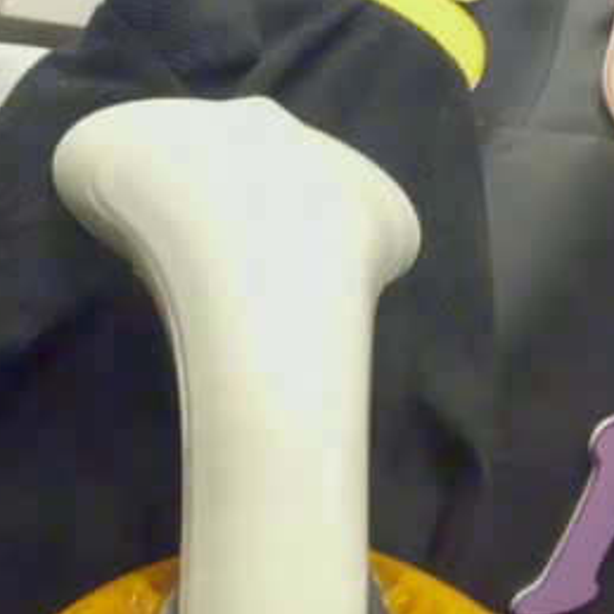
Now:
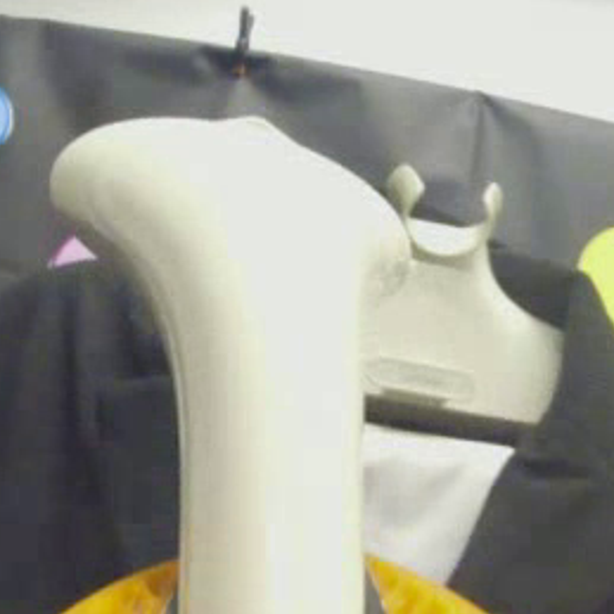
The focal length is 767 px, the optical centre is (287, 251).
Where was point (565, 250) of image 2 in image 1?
out of view
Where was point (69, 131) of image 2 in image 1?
out of view
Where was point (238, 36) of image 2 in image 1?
out of view
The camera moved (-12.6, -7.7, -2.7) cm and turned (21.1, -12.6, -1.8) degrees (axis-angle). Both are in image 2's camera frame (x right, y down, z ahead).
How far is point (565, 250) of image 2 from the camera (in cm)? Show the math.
In image 1: out of view, so can't triangulate
Depth ≈ 88.3 cm
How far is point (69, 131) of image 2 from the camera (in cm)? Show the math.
In image 1: out of view, so can't triangulate
Depth ≈ 93.0 cm
